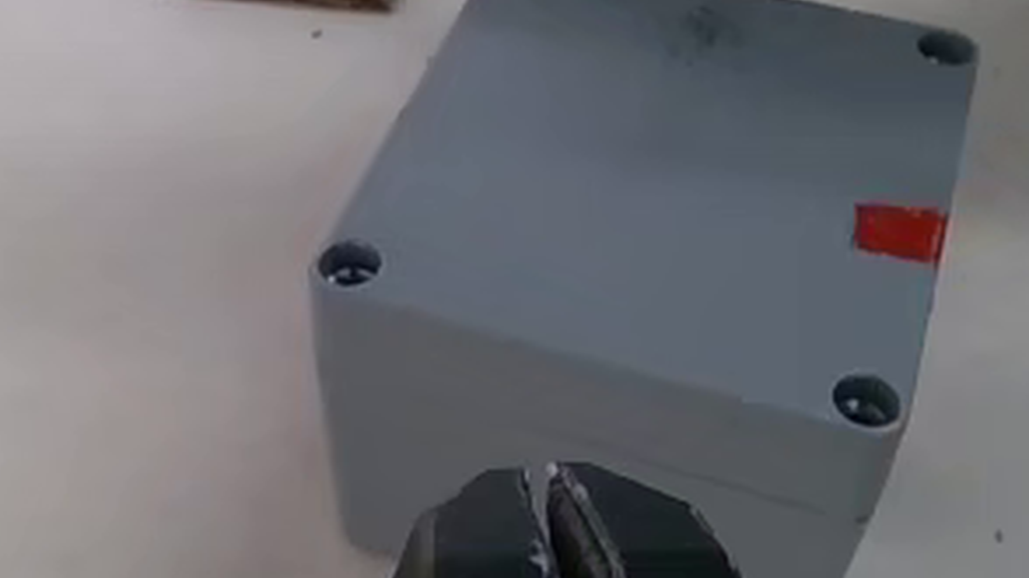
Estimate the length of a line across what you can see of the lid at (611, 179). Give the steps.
True size: about 7.0 cm
Edge pixels: (394, 135), (939, 247)
Size in the image = sqrt((939 - 394)^2 + (247 - 135)^2) = 556 px
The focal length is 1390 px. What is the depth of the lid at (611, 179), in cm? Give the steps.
Distance from the camera = focal length * true size / size in the image = 1390 * 7.0 / 556 = 17.5 cm
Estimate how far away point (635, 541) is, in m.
0.079
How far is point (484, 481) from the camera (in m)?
0.090
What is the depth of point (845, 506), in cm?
16.0
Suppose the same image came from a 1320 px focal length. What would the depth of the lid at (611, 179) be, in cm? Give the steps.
Distance from the camera = focal length * true size / size in the image = 1320 * 7.0 / 556 = 16.6 cm
